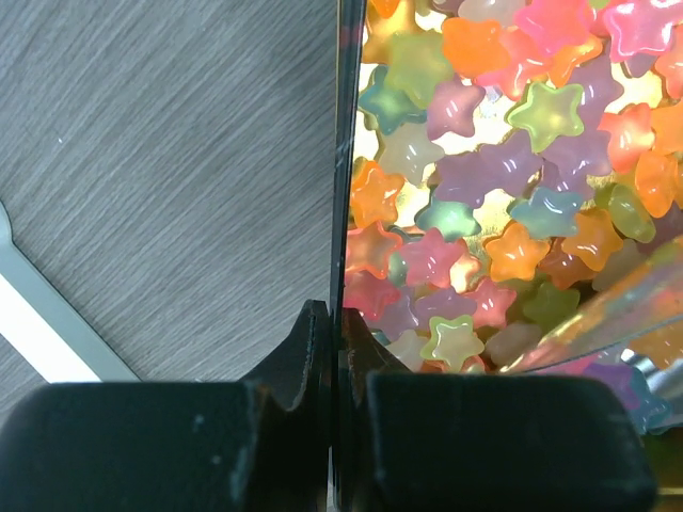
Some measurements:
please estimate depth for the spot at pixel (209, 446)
It's about 0.031m away.
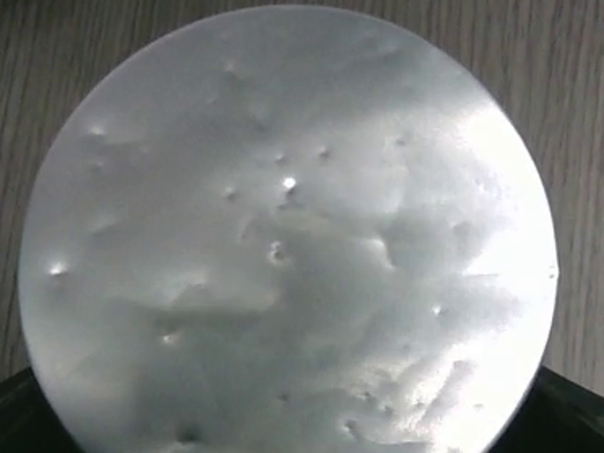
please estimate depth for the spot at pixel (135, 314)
It's about 0.092m away.
